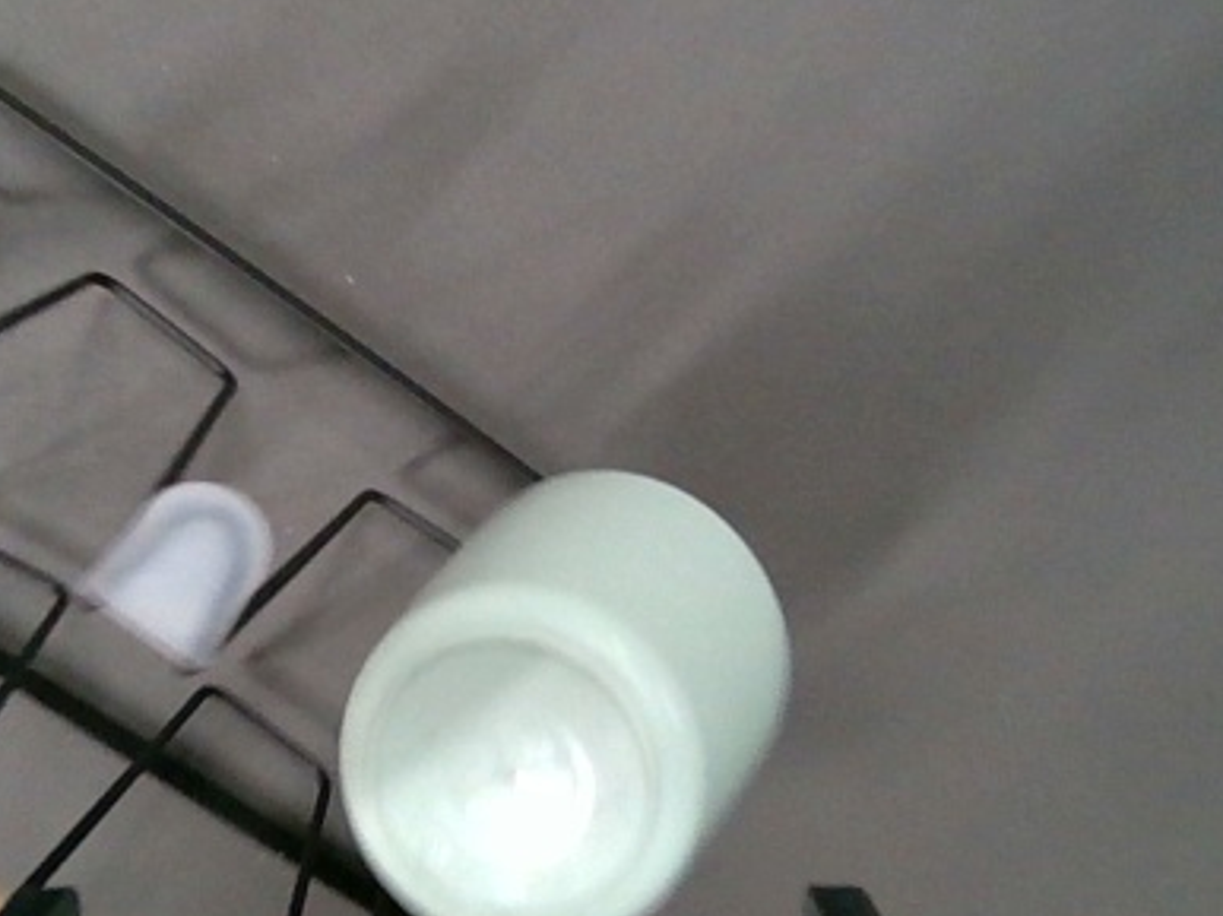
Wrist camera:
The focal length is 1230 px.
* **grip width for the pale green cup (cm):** 5.4
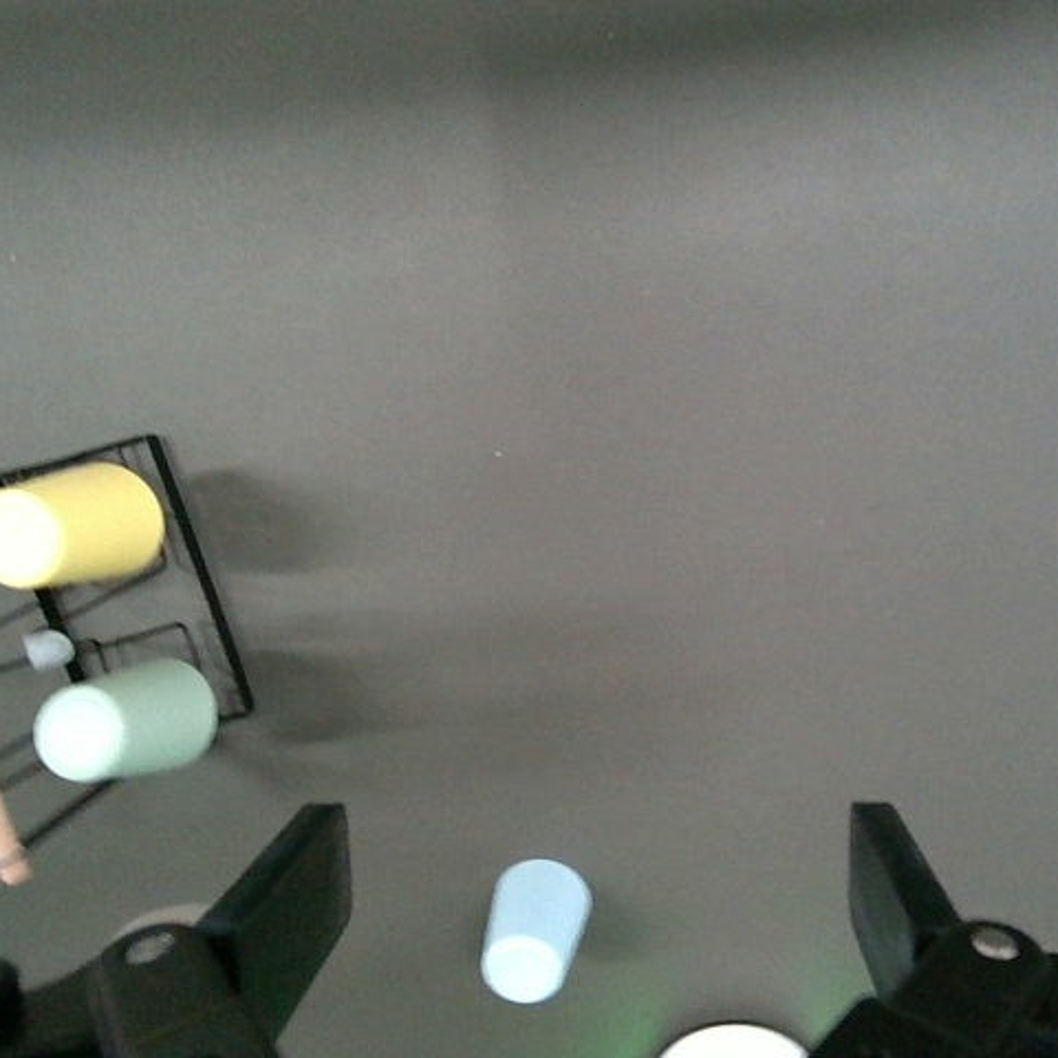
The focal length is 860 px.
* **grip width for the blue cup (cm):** 7.4
